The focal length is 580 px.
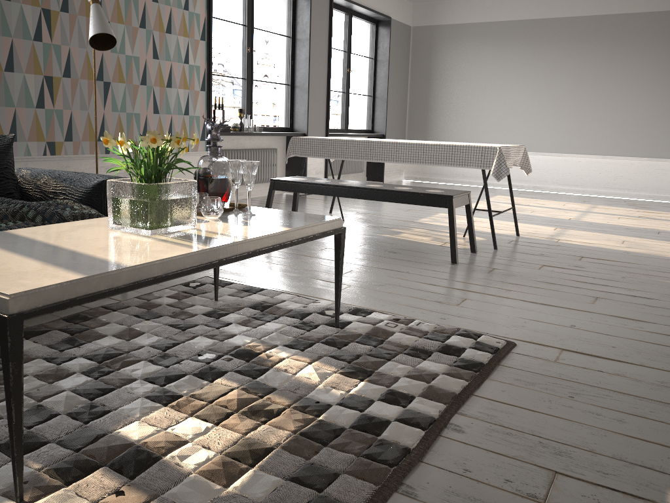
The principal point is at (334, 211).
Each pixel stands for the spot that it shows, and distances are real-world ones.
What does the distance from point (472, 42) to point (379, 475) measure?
8891 mm

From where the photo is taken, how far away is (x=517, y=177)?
925 centimetres

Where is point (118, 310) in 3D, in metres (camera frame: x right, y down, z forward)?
(-0.99, 0.45, 2.65)

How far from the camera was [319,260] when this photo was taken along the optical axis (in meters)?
3.86

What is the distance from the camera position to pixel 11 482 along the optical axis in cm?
139

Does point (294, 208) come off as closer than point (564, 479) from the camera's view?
No

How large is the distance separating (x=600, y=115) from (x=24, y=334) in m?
8.32

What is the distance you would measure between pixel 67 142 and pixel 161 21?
4.78ft

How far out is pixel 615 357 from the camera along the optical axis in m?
2.35

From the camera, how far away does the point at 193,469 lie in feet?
4.80

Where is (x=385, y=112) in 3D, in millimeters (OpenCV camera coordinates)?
(806, -1602, 9321)

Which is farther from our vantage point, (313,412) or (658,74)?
(658,74)

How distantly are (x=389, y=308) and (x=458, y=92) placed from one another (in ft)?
24.2

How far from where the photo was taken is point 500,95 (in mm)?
9259

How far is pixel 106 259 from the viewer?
62.4 inches

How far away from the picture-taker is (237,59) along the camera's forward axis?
52.1 meters

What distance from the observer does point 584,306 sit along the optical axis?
3.03m

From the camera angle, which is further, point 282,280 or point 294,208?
point 294,208

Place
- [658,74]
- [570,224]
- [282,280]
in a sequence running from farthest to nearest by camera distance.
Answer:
[658,74]
[570,224]
[282,280]

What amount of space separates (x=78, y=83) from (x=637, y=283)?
4.28 metres

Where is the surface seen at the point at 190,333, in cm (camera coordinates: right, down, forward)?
(-60, 51, 241)

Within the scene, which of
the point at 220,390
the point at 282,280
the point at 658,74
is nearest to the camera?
the point at 220,390

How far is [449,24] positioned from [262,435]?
9006 millimetres
